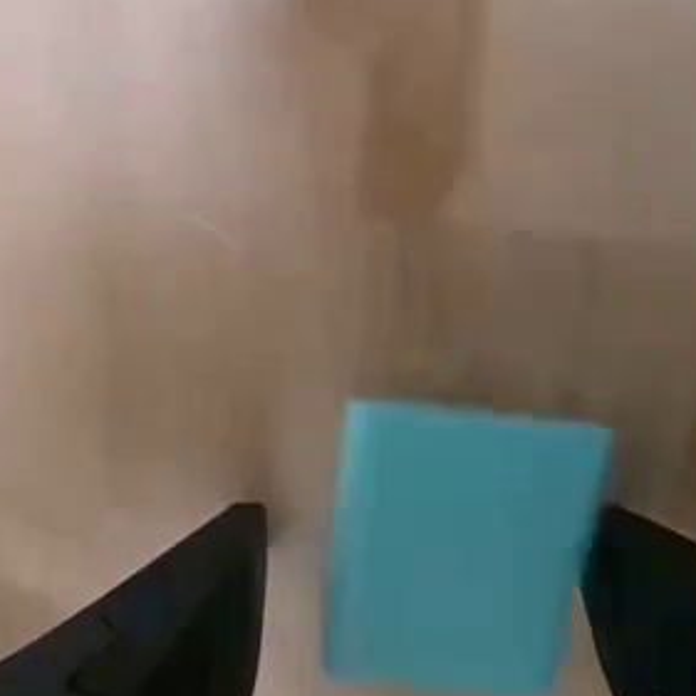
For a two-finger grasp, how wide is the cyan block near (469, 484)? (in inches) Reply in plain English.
Best guess: 1.2 inches.
